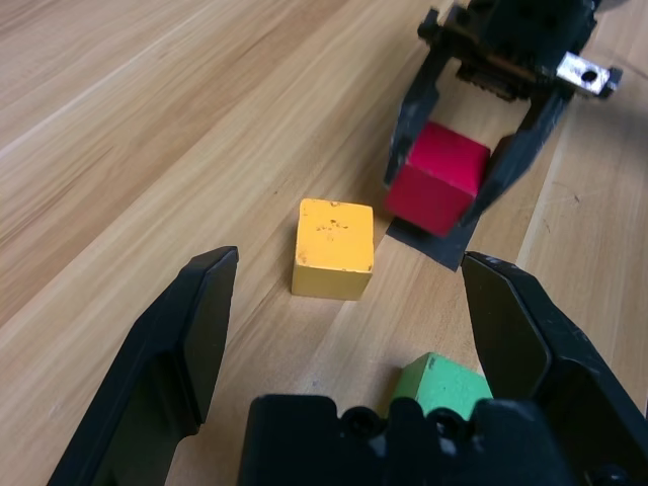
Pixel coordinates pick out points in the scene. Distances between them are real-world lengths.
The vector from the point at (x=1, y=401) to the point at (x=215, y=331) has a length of 0.15 metres.
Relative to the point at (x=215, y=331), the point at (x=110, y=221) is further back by 0.13 metres.
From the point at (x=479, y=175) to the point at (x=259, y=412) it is 0.18 metres.
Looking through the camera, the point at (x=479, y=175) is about 0.20 metres away.
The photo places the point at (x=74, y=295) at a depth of 0.21 metres.
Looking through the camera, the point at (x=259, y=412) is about 0.06 metres away.
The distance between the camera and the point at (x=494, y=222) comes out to 0.26 metres.
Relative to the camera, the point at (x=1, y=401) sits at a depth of 0.18 metres.
